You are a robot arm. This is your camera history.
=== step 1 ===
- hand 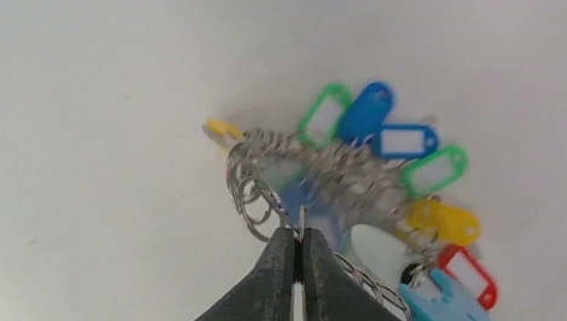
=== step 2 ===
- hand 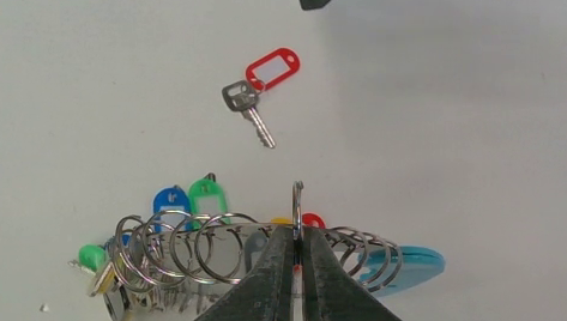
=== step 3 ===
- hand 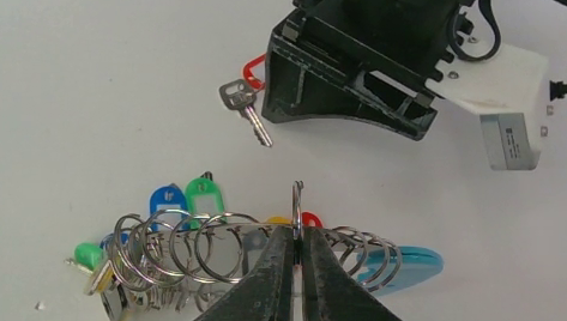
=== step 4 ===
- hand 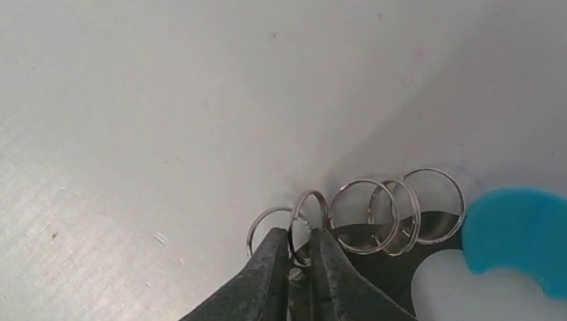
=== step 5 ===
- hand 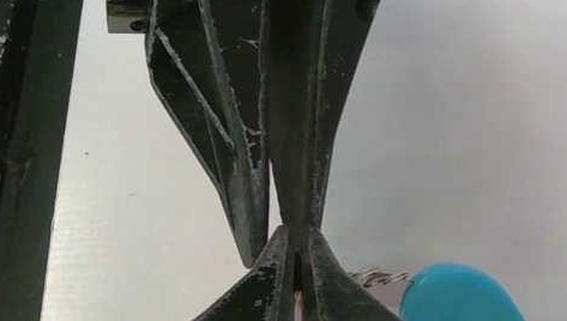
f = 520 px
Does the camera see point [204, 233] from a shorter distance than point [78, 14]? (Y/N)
Y.
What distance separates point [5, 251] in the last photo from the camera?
Around 11 in.
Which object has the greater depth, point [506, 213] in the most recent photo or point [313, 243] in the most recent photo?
Point [506, 213] in the most recent photo.
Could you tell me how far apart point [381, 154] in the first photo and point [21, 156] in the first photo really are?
Around 8 in.
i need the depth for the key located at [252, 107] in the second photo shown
Around 14 in.
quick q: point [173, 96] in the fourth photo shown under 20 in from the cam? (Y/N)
Y.
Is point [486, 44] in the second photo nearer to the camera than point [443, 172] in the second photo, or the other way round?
Point [443, 172] in the second photo.
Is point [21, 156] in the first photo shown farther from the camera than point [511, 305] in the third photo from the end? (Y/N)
N.
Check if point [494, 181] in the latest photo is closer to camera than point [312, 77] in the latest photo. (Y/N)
N.
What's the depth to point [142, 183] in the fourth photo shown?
Around 7 in.
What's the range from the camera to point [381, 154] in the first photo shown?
Around 12 in.
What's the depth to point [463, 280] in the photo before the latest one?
Around 6 in.
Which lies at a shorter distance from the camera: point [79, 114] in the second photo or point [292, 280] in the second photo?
Point [292, 280] in the second photo.
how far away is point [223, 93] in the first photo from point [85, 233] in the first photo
Around 4 in.
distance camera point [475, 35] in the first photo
Around 14 in.
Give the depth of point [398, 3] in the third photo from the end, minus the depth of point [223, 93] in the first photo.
-2 in.
